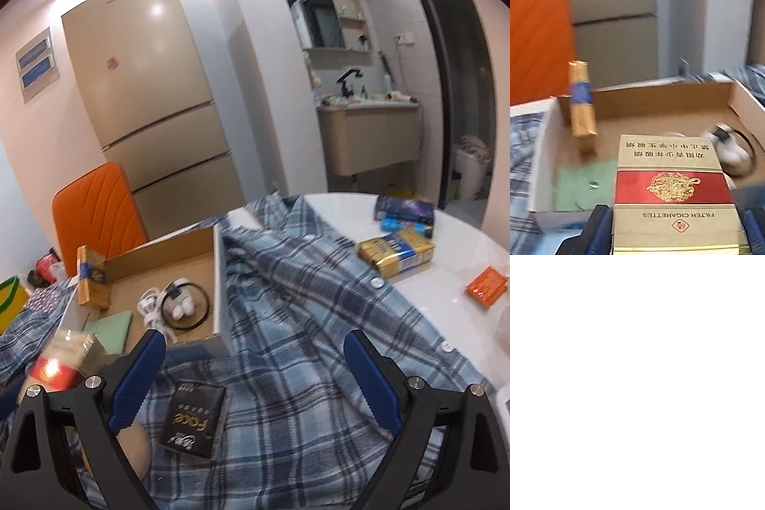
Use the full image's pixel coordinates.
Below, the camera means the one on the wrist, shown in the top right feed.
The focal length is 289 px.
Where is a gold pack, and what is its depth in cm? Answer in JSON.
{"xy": [582, 106], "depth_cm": 26.7}
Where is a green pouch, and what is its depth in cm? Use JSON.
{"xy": [582, 188], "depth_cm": 25.5}
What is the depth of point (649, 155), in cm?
14.6
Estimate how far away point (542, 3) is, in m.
0.505
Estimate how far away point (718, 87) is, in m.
0.372
